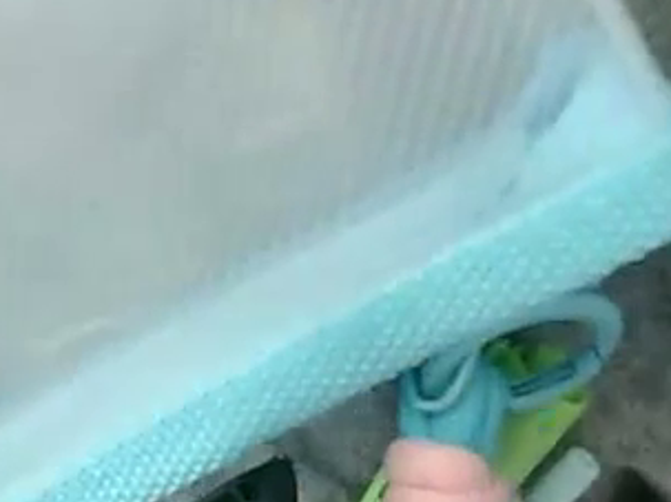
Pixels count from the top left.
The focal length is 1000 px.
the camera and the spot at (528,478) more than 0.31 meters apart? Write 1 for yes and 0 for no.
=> 0
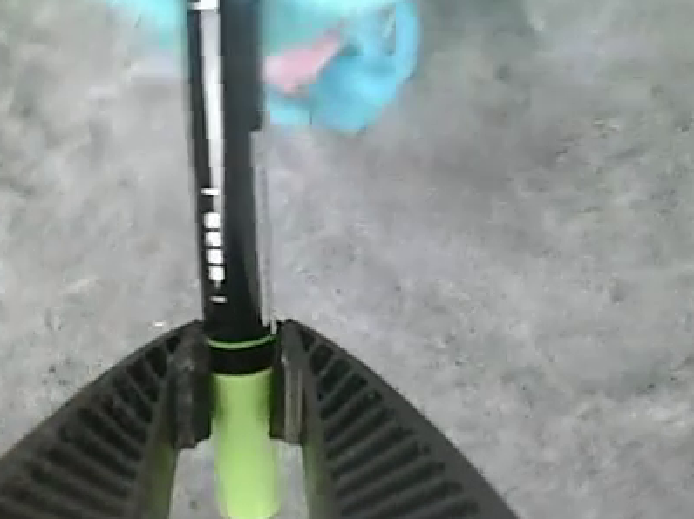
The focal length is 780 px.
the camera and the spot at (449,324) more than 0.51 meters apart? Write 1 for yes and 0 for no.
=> 0
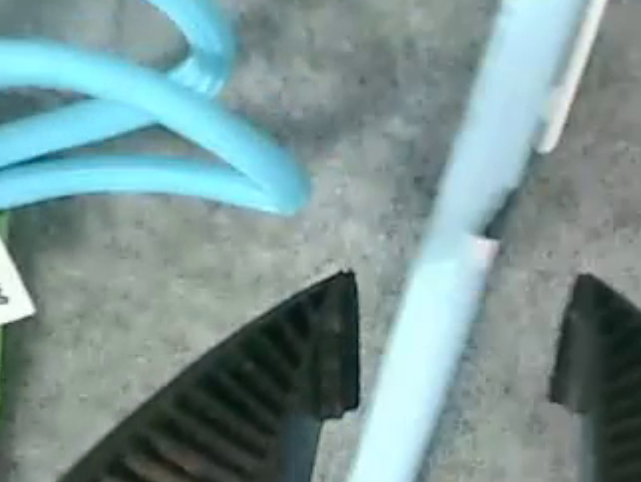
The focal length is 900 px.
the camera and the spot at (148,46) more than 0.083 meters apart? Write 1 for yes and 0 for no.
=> 1
